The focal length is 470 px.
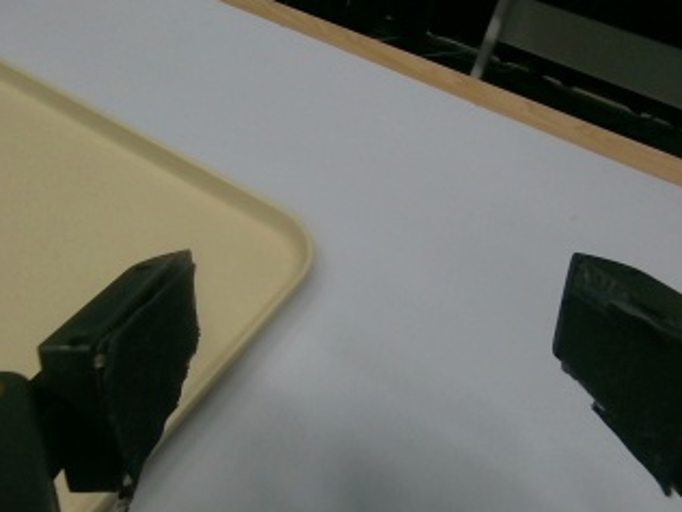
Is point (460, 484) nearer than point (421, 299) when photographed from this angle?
Yes

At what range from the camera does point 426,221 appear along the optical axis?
0.285 m

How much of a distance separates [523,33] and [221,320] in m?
1.898

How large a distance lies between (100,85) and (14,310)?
197 millimetres

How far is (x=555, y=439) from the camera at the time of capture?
20.1 cm

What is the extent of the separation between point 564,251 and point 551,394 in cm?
10.4

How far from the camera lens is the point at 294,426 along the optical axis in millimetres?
186

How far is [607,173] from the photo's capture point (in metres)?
0.356

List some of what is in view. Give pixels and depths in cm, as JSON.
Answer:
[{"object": "mat", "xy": [478, 214], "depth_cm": 29.7}]

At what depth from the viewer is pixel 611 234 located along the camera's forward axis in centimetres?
30.6

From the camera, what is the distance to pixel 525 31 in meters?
1.736

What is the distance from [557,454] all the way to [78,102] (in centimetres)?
32.4

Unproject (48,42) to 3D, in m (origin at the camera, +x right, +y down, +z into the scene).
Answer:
(-0.228, -0.167, 0.357)

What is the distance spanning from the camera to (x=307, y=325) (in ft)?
0.721

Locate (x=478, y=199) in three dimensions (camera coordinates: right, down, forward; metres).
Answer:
(0.089, -0.037, 0.308)

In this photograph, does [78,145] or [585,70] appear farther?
[585,70]

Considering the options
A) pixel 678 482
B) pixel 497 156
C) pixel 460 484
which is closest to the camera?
pixel 678 482

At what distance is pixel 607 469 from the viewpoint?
196 millimetres
